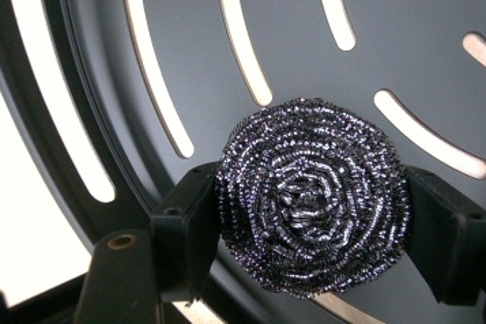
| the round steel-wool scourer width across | 5 cm. |
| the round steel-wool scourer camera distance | 8 cm. |
